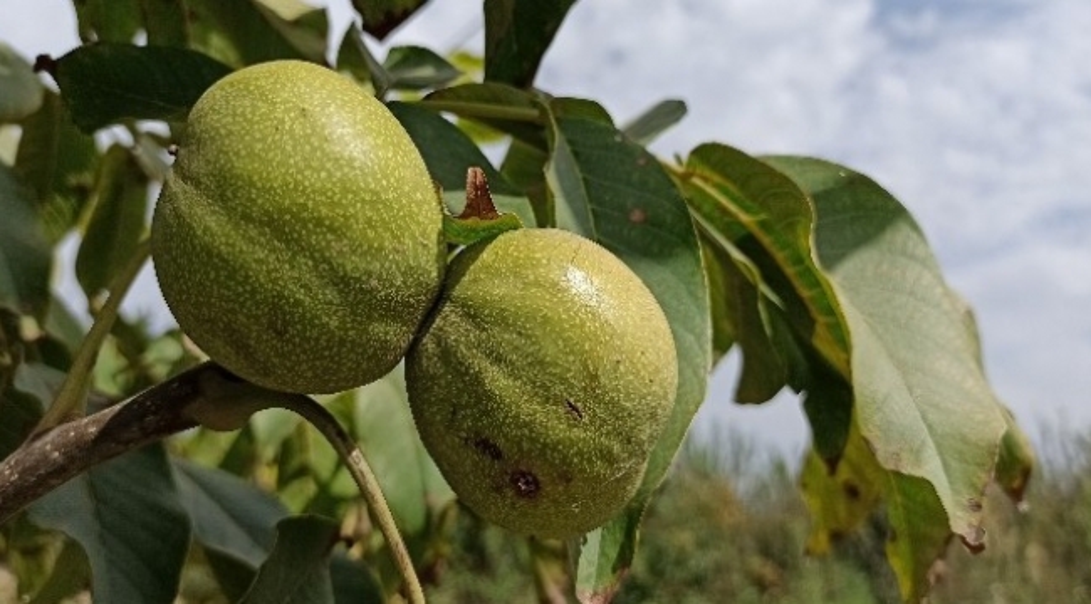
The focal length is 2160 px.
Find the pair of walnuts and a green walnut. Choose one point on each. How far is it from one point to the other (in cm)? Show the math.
Pair of walnuts: at (383, 292), depth ≈ 30.5 cm
Green walnut: at (299, 229), depth ≈ 29.8 cm
Gap in the image plane ≈ 1.4 cm
Depth gap = 30.5 - 29.8 = 0.7 cm
Distance = √(gap in the image plane² + depth gap²) = √(1.4² + 0.7²) = 1.6 cm
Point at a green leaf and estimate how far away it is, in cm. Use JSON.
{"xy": [769, 239], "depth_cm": 38.2}
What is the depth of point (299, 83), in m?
0.309
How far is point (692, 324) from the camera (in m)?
0.338
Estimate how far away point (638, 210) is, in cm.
35.4
